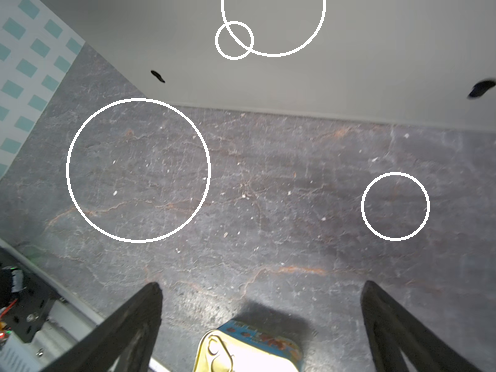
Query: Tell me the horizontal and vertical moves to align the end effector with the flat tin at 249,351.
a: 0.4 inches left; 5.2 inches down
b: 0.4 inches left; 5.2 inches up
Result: a
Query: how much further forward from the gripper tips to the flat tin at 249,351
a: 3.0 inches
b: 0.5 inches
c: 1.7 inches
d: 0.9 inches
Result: c
